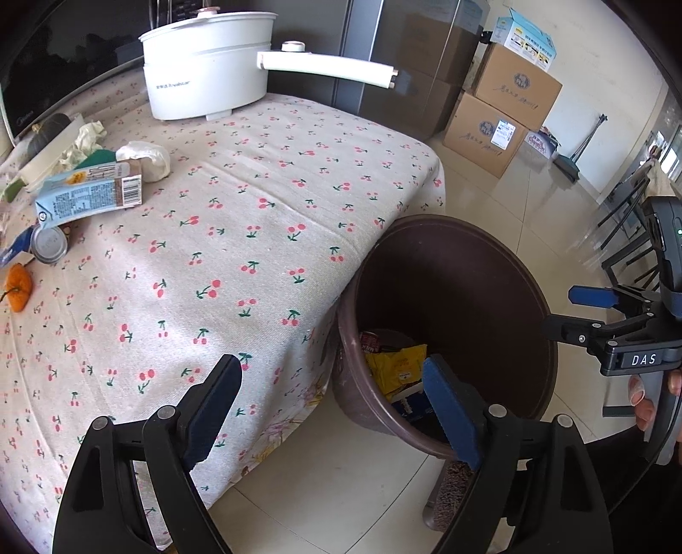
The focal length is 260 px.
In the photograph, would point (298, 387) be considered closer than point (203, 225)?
No

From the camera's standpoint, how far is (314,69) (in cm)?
28.9

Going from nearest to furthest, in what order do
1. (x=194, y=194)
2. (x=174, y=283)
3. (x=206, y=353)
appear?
(x=206, y=353), (x=174, y=283), (x=194, y=194)

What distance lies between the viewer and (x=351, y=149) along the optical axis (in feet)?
0.94

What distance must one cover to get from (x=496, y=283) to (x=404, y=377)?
21.7 cm

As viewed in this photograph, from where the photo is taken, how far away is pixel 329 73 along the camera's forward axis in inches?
11.59

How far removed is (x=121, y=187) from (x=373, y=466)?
20.86 inches

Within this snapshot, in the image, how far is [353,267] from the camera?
7.66 inches

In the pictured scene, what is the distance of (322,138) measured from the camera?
295mm

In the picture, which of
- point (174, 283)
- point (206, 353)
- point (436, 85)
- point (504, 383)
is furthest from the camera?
point (436, 85)

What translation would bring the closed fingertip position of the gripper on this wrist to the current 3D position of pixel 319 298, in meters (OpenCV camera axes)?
(-0.009, -0.028, 0.040)

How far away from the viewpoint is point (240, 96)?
309 millimetres

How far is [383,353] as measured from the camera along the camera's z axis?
16.81 inches

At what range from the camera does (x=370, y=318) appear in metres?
0.45

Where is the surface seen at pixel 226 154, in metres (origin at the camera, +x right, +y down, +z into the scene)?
(-0.123, -0.153, 0.254)

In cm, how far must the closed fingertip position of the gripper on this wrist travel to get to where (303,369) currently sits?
8.6

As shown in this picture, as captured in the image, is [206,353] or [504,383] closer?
[206,353]

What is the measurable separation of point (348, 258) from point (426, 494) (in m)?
0.48

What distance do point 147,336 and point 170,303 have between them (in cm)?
2.9

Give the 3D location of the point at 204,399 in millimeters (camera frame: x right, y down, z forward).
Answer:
(-44, 38, 75)

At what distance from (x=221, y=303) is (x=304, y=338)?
59 mm

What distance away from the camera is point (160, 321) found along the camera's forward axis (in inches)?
5.74

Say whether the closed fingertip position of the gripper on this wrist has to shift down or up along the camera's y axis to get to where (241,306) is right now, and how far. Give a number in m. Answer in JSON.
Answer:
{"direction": "up", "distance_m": 0.023}

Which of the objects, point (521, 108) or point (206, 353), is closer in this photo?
point (206, 353)

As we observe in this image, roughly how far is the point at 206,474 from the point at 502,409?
182 millimetres

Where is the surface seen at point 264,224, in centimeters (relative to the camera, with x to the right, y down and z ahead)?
(-5.3, -4.9, 19.5)

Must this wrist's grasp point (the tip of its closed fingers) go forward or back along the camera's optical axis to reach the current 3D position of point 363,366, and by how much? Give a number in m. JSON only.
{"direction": "forward", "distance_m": 0.051}
